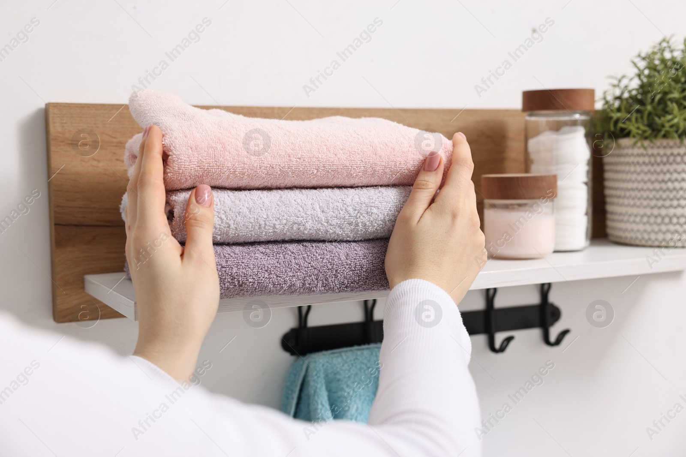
**How far does the camera sit from the wooden jar lid at pixel (519, 186)? Tell me briefly.**
About 90.0 cm from the camera.

**What's the range from the camera to the light gray towel at pixel (295, 214)? Tell me briefly.**
I'd estimate 74.0 cm.

**How long is the wooden jar lid at pixel (519, 186)? Tell me briefly.**
Estimated 8.8 cm.

**Estimate the true distance between the blue towel at pixel (332, 384) and the light gray towel at pixel (295, 214). Tell me briefly.**
It comes to 28.2 cm.

